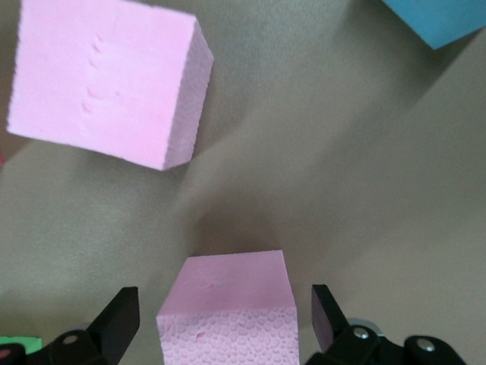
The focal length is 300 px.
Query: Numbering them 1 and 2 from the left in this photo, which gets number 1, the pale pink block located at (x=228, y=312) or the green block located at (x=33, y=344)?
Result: the green block
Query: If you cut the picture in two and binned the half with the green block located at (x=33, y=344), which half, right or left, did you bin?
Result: left
